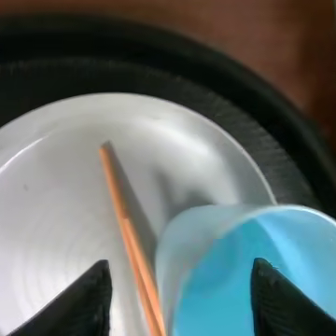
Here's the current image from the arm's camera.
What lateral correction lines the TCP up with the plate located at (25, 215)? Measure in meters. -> 0.08 meters to the left
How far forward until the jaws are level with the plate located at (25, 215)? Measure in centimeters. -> ~6 centimeters
